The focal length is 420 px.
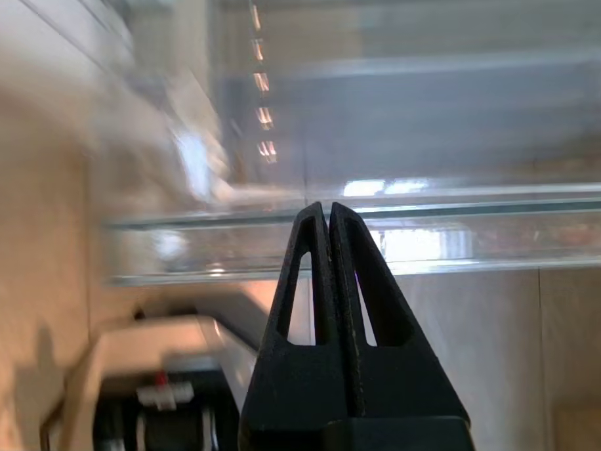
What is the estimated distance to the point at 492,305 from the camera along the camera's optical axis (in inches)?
43.80

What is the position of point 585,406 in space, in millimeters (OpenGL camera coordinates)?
(718, -455, -1084)

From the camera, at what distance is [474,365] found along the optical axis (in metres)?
1.108

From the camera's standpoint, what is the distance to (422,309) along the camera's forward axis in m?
1.112

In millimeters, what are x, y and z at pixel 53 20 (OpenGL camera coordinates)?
(-243, 202, -415)

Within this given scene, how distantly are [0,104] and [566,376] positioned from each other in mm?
1333

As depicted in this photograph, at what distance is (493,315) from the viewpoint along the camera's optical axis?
1.111 meters

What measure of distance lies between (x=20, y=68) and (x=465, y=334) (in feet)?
3.553

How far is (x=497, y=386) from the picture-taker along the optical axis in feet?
3.617

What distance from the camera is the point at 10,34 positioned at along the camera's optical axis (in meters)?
0.428

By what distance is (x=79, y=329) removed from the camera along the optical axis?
112.8cm

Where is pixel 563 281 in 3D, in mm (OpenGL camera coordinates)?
(672, -142, -1103)

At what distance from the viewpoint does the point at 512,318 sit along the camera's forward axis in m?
1.108

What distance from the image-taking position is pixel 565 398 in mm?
1090

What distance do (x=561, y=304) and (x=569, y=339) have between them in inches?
3.56
